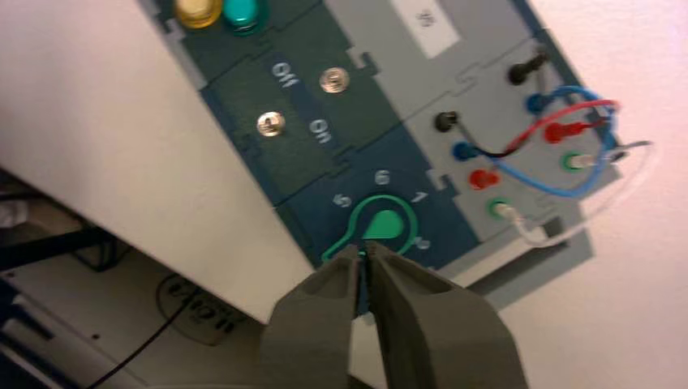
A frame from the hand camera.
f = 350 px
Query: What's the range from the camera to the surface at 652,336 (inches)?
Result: 12.3 in.
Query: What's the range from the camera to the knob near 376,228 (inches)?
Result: 8.7 in.
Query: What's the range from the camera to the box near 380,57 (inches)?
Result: 9.2 in.
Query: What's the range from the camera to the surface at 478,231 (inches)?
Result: 9.2 in.
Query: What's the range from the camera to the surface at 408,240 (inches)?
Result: 8.6 in.
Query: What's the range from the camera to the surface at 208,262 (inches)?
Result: 13.6 in.
